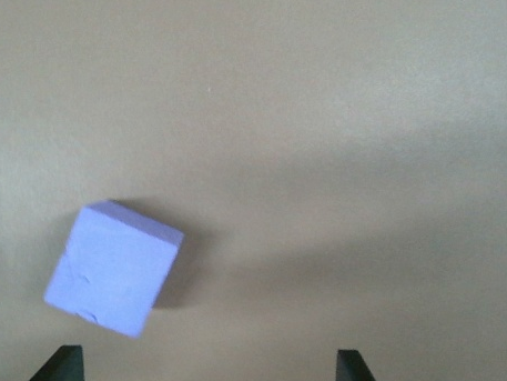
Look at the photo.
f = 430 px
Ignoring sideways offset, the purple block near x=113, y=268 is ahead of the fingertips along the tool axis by 8.4 centimetres.
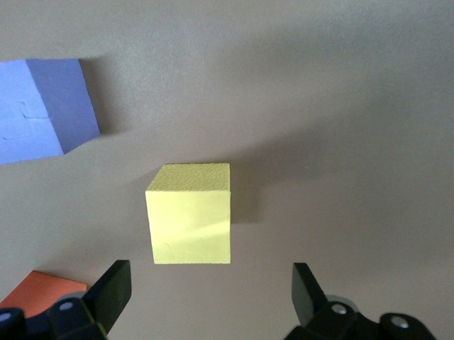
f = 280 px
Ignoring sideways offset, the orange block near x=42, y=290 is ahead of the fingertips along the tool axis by 10.6 centimetres.
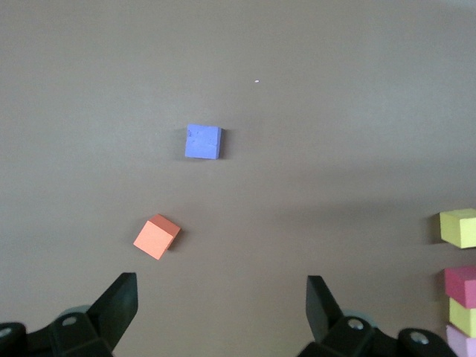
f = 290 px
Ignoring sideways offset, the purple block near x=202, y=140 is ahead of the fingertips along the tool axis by 39.0 centimetres.
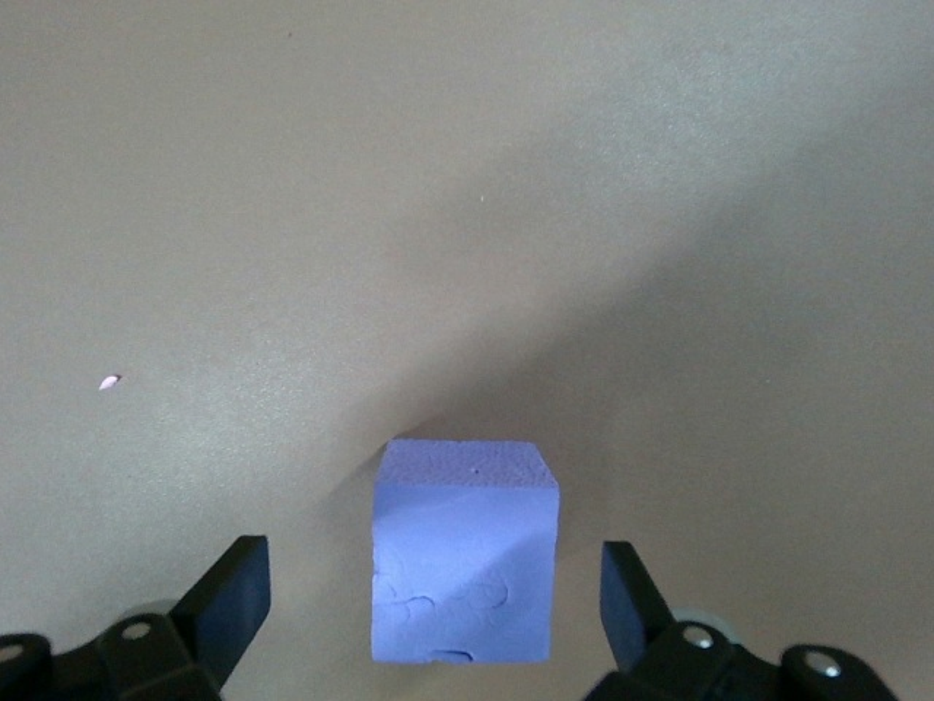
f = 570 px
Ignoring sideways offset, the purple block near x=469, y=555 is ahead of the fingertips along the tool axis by 1.7 centimetres.
